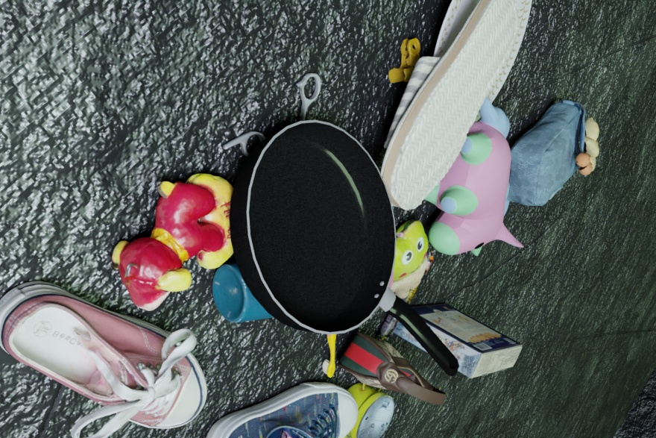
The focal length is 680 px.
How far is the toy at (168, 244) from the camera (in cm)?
59.6
